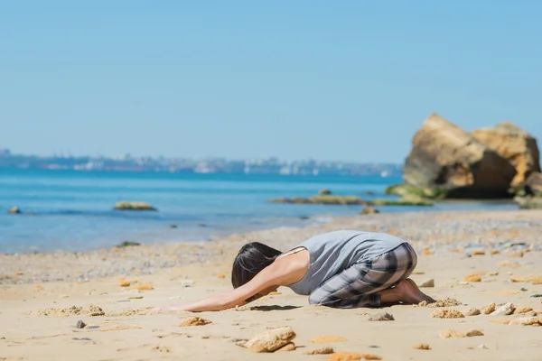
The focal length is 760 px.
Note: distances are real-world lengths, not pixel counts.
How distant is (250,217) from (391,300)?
27636 millimetres

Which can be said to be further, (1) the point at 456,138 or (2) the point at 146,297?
(1) the point at 456,138

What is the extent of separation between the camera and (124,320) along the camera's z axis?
5.54 metres

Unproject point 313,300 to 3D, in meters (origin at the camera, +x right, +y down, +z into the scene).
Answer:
(0.34, 0.96, 6.07)

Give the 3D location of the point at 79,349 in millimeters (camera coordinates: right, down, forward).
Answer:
(-1074, 952, 4285)

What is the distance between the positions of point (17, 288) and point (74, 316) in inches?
168

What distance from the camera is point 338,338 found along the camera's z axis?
14.6 feet

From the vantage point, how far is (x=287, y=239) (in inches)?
733

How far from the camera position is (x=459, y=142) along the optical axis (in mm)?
51094

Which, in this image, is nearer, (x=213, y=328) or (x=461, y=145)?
(x=213, y=328)

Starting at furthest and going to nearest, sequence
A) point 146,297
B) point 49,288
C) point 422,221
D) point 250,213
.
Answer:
point 250,213 > point 422,221 > point 49,288 > point 146,297

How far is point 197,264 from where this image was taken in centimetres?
1248

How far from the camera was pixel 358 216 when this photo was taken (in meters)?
32.1

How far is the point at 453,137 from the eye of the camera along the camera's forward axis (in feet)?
169

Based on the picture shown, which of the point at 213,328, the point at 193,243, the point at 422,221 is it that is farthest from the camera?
the point at 422,221

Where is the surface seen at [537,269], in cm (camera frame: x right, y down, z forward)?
(319, 106, 910)

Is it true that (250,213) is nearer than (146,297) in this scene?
No

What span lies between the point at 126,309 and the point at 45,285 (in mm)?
4133

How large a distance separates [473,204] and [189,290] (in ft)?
126

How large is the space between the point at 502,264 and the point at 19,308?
19.2 ft

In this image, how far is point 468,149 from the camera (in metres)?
50.6

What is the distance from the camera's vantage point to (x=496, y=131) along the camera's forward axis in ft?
187

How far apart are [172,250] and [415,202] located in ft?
100
